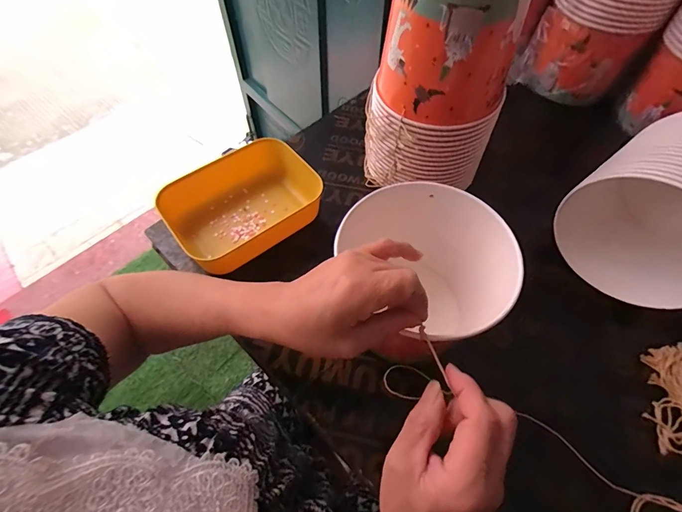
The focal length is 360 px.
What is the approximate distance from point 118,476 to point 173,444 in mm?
47

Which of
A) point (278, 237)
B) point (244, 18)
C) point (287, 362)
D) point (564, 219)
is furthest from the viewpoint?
point (244, 18)

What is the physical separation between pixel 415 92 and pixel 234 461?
0.390 meters

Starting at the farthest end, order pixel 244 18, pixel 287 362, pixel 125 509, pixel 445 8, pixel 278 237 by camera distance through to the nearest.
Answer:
pixel 244 18 > pixel 278 237 > pixel 287 362 > pixel 445 8 > pixel 125 509

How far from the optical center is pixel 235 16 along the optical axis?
1138 millimetres

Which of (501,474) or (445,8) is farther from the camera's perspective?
(445,8)

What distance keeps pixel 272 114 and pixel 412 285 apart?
1.355 m

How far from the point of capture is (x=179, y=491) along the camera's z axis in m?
0.228

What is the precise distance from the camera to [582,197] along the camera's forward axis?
50.6 cm

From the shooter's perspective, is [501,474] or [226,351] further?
[226,351]

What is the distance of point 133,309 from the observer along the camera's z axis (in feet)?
1.085

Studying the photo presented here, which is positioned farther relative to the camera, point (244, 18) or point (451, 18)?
point (244, 18)

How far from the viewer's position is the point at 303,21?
2.779ft

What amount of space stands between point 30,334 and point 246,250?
212 millimetres

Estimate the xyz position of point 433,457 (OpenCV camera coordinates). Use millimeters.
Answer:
(61, 132, 236)

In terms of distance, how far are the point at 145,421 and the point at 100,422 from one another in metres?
0.031

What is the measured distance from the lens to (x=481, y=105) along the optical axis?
1.340 feet

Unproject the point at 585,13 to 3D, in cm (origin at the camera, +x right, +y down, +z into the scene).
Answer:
(36.2, -35.8, 53.3)

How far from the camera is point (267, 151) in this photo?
519mm

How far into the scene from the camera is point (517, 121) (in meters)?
0.661

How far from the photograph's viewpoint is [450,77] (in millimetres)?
374

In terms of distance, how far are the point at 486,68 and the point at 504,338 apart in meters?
0.312

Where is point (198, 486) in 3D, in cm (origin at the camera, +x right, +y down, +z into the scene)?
(-9.5, 15.3, 24.0)
